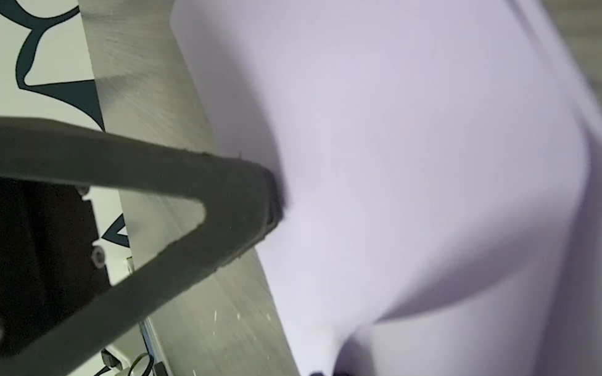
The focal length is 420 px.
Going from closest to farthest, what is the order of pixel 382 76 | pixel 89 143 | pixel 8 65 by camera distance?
pixel 382 76
pixel 89 143
pixel 8 65

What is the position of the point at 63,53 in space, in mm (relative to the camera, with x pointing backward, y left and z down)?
(-550, 302, -165)

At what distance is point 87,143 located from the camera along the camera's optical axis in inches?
3.66

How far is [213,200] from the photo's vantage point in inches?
3.83

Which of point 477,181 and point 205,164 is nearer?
point 477,181

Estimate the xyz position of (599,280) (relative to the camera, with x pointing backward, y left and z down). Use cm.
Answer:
(-4.0, -3.0, 0.9)

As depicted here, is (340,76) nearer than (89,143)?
Yes

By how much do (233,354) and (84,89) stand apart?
1.646 feet

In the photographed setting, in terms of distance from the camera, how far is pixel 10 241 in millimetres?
104

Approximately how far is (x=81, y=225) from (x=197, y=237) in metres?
0.047

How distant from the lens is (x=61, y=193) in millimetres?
119

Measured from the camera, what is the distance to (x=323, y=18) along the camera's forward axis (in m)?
0.068

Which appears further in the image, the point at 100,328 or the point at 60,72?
the point at 60,72

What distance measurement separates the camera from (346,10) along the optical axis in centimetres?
6.3

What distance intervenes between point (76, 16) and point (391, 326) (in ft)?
1.977

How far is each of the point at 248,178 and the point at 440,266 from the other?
0.051 meters

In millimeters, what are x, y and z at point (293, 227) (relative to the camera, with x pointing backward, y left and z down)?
(-102, 1, 9)

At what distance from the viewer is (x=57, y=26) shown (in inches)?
21.16

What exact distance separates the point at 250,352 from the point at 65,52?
0.529 m

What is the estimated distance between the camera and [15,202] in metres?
0.107

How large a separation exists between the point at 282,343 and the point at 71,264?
0.062 m

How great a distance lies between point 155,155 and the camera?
0.312 ft

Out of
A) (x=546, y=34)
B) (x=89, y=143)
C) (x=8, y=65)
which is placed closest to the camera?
(x=546, y=34)
